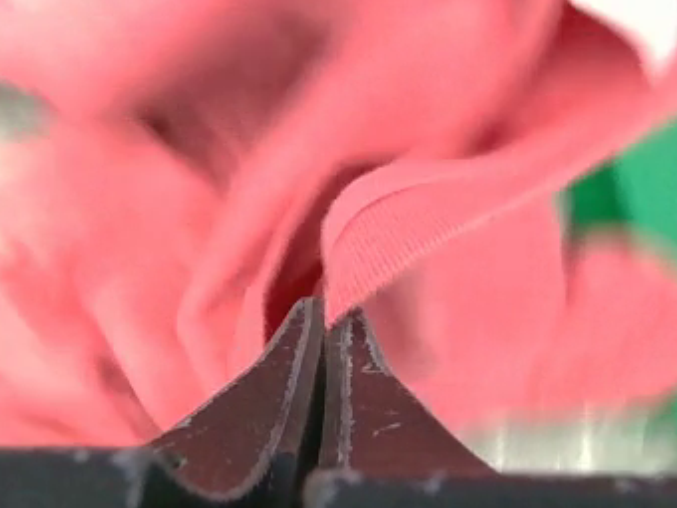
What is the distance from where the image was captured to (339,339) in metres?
0.12

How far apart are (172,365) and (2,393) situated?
70mm

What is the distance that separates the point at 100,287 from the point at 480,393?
180 millimetres

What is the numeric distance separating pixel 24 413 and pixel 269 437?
0.26m

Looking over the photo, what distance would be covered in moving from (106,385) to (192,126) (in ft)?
0.37

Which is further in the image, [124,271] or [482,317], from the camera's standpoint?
[482,317]

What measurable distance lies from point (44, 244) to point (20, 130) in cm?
5.7

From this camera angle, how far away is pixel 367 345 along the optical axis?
11.9cm

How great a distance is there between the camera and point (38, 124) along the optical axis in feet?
1.15

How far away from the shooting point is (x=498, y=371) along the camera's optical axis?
1.217 feet

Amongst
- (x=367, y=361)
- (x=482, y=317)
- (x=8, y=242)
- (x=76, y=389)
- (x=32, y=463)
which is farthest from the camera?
(x=482, y=317)

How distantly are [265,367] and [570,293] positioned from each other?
30.3cm

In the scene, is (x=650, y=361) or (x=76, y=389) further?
(x=650, y=361)

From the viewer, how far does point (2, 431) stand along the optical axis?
1.006ft

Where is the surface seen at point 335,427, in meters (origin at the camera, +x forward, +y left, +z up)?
(0.088, 0.000, -0.019)

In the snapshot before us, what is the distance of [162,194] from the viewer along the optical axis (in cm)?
32.9

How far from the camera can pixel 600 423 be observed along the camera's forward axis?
0.41 metres

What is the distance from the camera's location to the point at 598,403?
1.278ft

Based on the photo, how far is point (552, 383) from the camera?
0.38 m

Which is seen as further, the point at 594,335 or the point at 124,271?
the point at 594,335

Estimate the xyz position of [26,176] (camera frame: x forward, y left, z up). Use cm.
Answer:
(33.5, 13.3, 3.3)

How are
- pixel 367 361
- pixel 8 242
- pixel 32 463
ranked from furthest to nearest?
pixel 8 242
pixel 367 361
pixel 32 463

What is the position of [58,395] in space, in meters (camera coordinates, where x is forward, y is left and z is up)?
(0.308, 0.109, -0.055)
